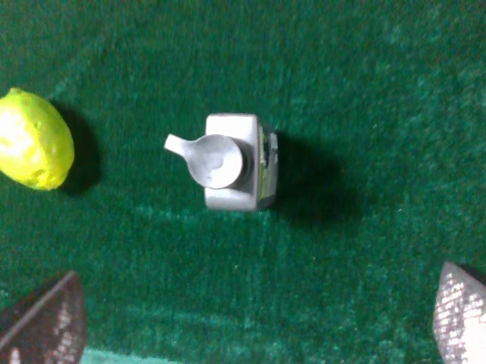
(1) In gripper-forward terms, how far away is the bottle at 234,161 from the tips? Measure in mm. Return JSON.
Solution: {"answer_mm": 141}
